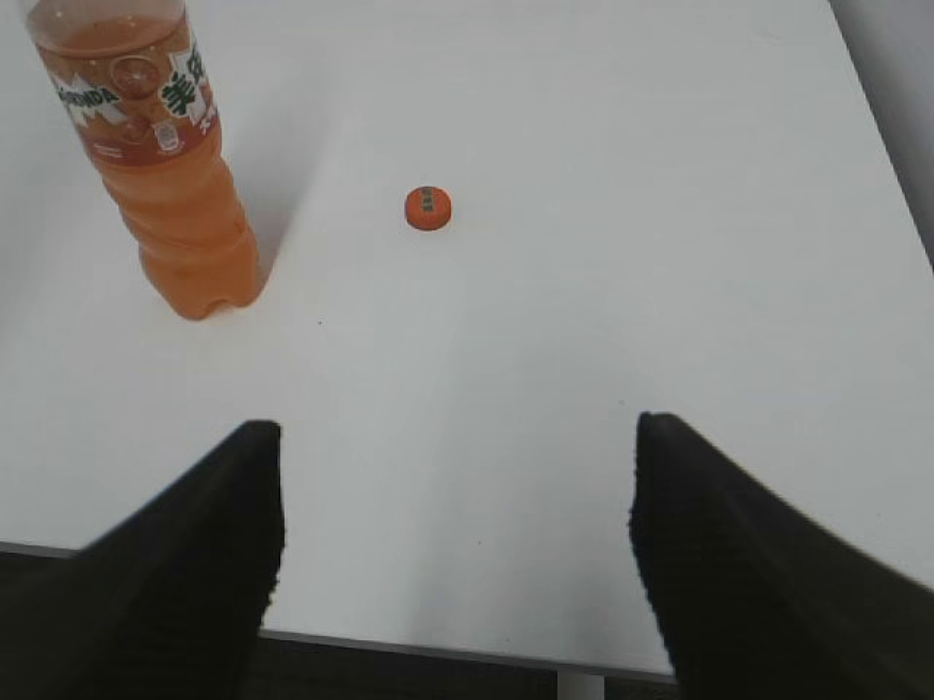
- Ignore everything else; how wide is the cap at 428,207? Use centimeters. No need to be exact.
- 3 centimeters
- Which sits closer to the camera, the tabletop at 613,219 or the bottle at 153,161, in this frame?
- the bottle
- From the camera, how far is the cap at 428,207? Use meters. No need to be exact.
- 0.45 meters
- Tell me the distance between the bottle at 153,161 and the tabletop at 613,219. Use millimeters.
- 281 millimeters
